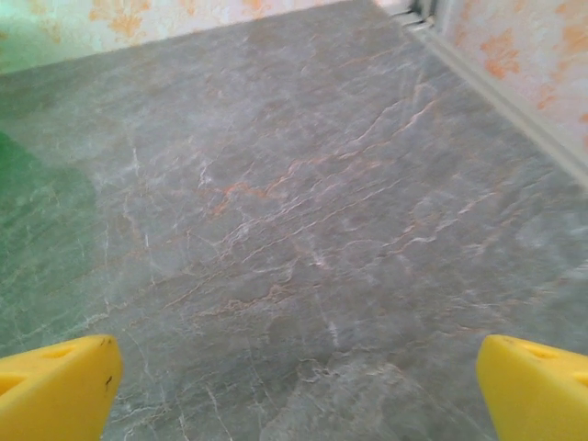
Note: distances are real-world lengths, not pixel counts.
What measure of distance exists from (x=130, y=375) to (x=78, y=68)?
1.118 ft

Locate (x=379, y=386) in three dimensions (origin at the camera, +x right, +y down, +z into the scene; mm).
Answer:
(36, 74, 156)

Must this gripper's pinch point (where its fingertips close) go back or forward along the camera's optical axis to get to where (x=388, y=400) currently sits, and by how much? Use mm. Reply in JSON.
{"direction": "forward", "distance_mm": 59}

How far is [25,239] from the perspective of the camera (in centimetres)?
22.8

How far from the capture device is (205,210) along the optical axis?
0.230 metres

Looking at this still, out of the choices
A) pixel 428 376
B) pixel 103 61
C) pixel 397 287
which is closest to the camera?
pixel 428 376

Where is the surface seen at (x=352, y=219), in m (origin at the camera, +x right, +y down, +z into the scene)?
(0.033, 0.001, 0.215)

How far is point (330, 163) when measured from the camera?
246 mm

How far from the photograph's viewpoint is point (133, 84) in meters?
0.340

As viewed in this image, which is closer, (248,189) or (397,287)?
(397,287)

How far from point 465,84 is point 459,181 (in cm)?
11.5

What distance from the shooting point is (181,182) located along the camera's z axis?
0.813 ft

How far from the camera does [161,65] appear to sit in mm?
358

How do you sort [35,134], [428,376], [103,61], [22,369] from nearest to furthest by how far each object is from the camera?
[22,369] → [428,376] → [35,134] → [103,61]

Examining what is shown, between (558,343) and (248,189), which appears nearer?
(558,343)

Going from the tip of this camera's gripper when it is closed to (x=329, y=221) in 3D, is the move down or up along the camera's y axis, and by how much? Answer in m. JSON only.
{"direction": "up", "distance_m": 0.033}

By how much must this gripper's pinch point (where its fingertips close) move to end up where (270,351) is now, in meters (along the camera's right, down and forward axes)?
(-0.013, 0.028, 0.076)

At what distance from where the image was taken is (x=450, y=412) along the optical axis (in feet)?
0.483

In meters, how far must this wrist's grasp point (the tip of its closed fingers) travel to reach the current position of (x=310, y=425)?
0.076

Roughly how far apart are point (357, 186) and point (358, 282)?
7.0 cm

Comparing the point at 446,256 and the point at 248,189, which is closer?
the point at 446,256

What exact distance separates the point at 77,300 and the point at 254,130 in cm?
16.4

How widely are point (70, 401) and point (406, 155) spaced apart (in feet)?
0.737

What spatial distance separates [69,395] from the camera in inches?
2.93

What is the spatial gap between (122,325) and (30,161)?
0.593ft

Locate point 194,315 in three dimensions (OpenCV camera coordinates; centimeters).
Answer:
(-5.3, 5.1, 18.5)

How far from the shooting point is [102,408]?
8.7cm
